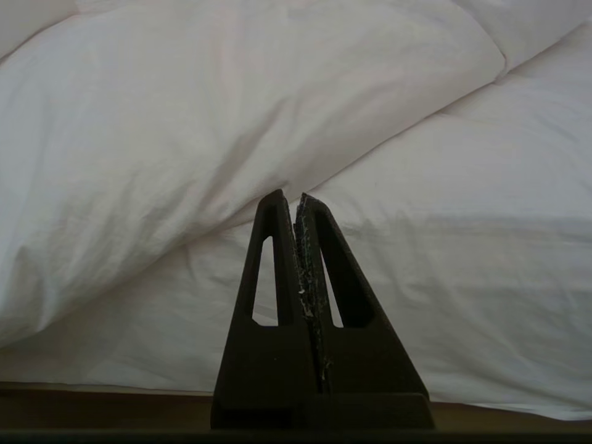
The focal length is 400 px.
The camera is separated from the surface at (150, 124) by 0.30 metres.
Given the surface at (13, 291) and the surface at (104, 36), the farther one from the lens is the surface at (104, 36).
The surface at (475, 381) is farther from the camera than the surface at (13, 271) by 0.14 metres.
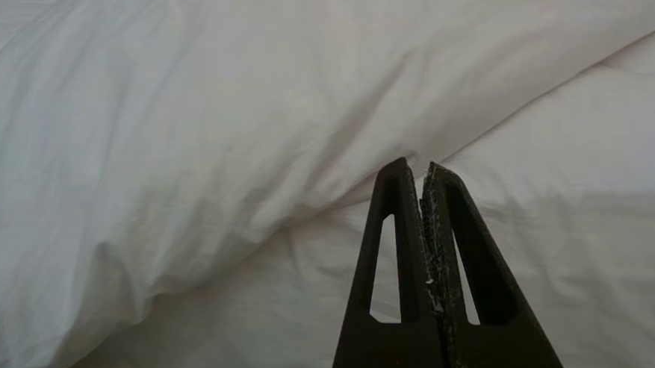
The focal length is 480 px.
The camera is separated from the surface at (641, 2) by 0.37 metres.
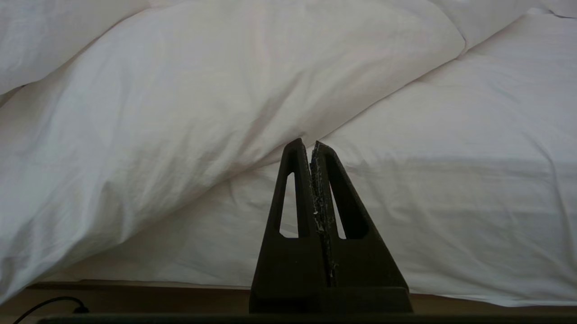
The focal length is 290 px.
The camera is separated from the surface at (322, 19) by 0.36 metres.
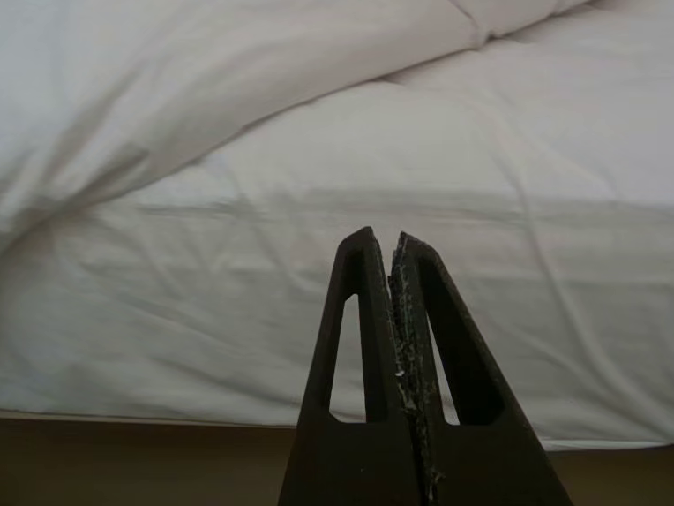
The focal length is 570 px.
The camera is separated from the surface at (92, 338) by 0.47 metres.
